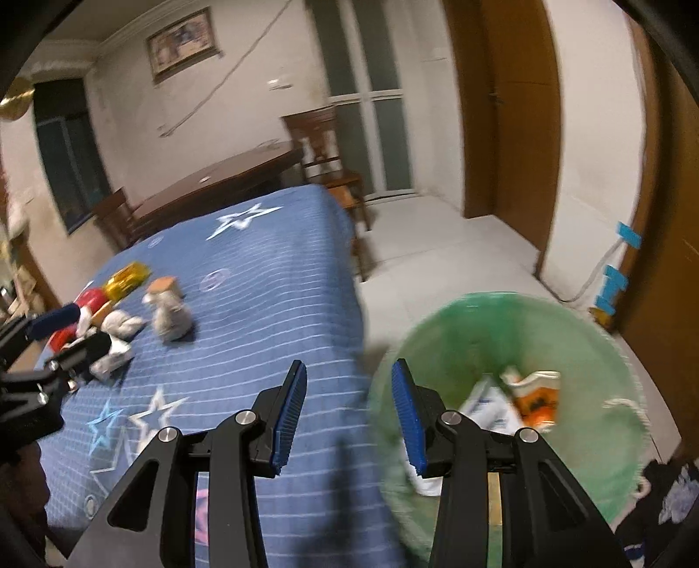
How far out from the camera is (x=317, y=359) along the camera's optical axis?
0.183 meters

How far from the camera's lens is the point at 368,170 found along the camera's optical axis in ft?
7.024

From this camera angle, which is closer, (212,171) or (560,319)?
(560,319)

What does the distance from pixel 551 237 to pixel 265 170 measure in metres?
1.354

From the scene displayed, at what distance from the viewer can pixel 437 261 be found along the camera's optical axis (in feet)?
4.841

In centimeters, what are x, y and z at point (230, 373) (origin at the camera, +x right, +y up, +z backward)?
(-9.2, -5.7, -18.3)

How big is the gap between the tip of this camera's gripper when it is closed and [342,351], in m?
0.059

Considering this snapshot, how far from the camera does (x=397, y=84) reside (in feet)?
5.465

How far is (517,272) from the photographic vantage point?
4.180 ft

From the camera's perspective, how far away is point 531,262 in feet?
4.306

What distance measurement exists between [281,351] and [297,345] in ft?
0.042

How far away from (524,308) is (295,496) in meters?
0.225

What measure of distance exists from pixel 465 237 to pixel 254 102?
1.829 meters

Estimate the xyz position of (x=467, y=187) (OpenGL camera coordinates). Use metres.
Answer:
(0.828, 0.794, -1.689)

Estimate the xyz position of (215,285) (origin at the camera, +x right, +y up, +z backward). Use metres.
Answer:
(-0.160, 0.015, -0.286)

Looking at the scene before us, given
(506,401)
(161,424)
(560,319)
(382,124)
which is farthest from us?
(382,124)

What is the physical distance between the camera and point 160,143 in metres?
1.481

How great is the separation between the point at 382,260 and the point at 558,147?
3.826 feet

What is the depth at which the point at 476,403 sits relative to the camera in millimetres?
217

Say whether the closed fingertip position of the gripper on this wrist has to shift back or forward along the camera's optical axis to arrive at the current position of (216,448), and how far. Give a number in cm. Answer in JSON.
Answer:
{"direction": "back", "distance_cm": 7.1}

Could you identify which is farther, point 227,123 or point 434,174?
point 434,174

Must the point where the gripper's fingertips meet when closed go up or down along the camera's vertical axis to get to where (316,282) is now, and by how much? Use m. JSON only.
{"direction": "up", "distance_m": 0.051}

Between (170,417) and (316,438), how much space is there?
4.72 inches

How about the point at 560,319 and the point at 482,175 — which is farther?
the point at 482,175

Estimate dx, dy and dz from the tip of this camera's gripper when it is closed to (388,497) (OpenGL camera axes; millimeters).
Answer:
(17, -66, 20)

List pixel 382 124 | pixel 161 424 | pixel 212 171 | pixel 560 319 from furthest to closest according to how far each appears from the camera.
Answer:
pixel 382 124 → pixel 212 171 → pixel 560 319 → pixel 161 424

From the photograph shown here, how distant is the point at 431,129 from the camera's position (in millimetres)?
1868
